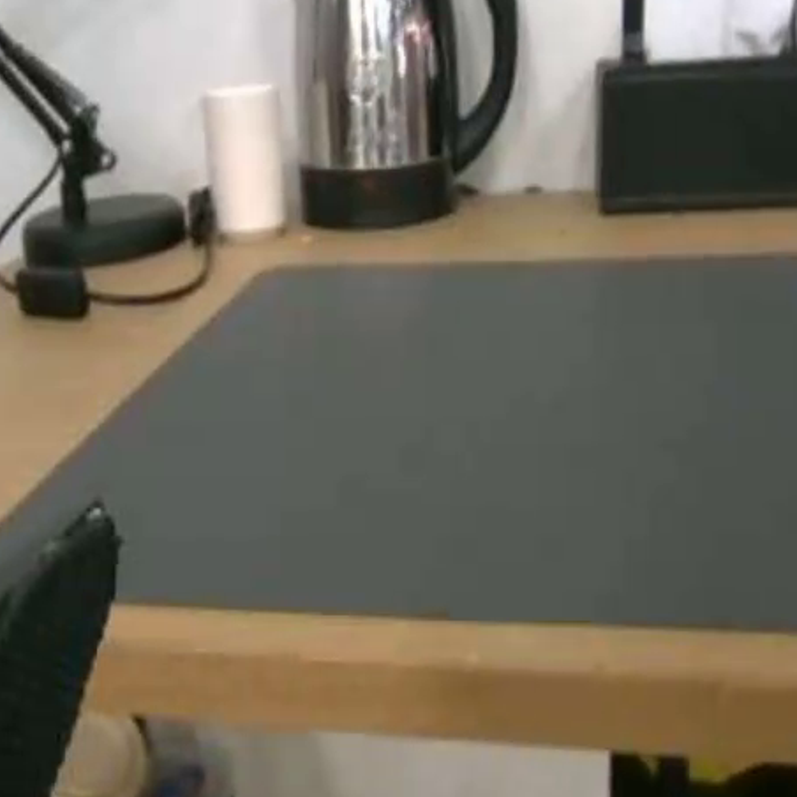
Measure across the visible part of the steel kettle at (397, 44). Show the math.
Actual size ~ 19.8 cm
Opposite edges: (297, 44), (515, 44)
Apparent size = 515 - 297 = 218 px
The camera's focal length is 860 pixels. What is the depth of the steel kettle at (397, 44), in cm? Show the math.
Distance = focal length * actual size / apparent size = 860 * 19.8 / 218 = 78.1 cm
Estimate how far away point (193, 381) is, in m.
0.442
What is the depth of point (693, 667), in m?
0.221
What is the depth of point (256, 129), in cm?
72.2
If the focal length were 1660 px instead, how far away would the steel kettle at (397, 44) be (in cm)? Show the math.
Distance = focal length * actual size / apparent size = 1660 * 19.8 / 218 = 150.8 cm
